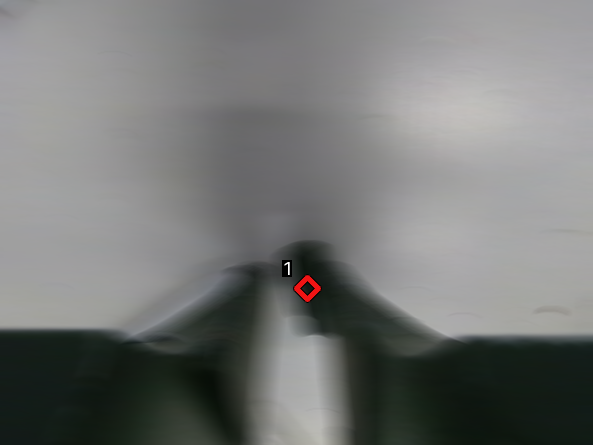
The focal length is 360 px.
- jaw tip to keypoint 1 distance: 0.3 in
